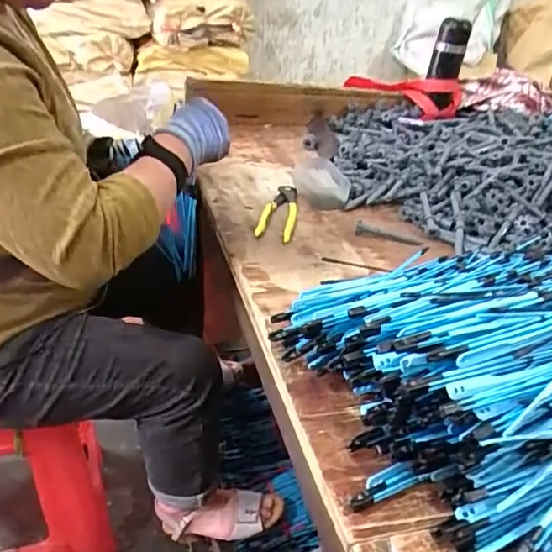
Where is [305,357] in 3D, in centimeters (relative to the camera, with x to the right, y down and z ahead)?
(2.8, 7.9, 52.2)

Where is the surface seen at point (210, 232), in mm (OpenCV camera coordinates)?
(-155, -103, 1274)

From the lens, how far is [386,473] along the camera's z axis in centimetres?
41.4

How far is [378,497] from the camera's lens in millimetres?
402

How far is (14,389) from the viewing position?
0.687m

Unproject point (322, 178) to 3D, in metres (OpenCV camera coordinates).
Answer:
(0.076, -0.161, 0.896)

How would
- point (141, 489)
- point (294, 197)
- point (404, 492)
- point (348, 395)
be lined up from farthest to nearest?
1. point (141, 489)
2. point (294, 197)
3. point (348, 395)
4. point (404, 492)

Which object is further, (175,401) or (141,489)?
(141,489)

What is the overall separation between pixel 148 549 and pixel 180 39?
1989 millimetres

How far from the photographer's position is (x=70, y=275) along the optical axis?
552mm

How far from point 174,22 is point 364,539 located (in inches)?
97.09

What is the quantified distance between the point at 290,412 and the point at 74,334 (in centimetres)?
37.8

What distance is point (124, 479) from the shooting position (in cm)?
138.6

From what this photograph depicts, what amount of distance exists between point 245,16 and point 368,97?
55.43 inches

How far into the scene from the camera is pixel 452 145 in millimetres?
971

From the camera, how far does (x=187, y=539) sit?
3.296ft

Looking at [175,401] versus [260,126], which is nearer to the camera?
[175,401]

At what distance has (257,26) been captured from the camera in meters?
2.502

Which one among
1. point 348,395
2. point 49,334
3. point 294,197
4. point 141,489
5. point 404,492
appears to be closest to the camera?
point 404,492

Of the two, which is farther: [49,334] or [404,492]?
[49,334]

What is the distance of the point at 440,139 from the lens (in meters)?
1.003

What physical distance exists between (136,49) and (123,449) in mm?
1632

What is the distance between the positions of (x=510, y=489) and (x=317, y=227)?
1.572 feet
